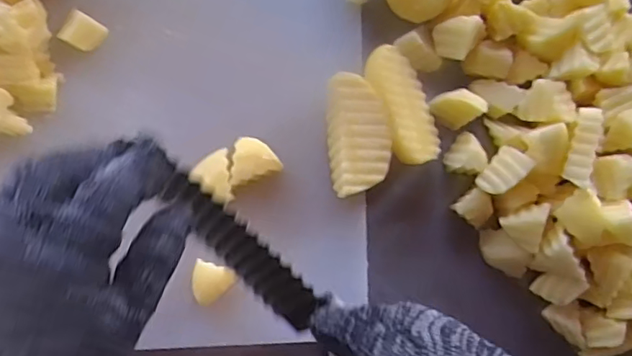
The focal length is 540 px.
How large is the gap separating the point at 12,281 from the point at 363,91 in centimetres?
22.7

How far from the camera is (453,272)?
1.298 ft

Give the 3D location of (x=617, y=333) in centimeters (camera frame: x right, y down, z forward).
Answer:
(20.3, 10.4, 36.5)

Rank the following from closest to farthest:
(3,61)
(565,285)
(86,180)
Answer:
(86,180) < (3,61) < (565,285)

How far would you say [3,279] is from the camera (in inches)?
8.34

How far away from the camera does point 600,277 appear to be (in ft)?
1.196

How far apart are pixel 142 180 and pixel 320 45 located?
17.7 centimetres

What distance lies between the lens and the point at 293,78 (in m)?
0.366

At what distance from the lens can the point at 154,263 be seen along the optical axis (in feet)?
0.787

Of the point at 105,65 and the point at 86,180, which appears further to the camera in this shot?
the point at 105,65

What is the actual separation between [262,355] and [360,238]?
10.4 cm

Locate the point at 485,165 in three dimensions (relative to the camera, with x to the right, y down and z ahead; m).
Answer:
(0.116, -0.009, 0.373)

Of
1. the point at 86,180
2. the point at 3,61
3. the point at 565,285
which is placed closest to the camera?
the point at 86,180

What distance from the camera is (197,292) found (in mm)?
350

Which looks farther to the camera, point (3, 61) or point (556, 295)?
point (556, 295)

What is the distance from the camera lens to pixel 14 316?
0.689 ft

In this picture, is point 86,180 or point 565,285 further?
point 565,285

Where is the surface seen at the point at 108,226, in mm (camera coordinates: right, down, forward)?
(-86, 20, 224)

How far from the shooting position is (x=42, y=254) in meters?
0.212

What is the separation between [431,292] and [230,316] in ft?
0.474

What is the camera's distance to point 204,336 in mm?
366

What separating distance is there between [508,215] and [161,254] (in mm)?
242

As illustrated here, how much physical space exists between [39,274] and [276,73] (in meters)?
0.205
